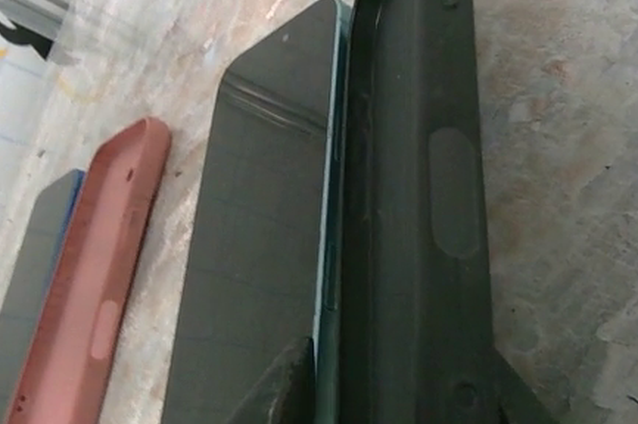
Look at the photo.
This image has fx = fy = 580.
Looking down the gripper's axis, how far ahead of the tips is the darker flat slab?

16.2 centimetres ahead.

Say whether the arm needs to shift left or right to align with the darker flat slab.

left

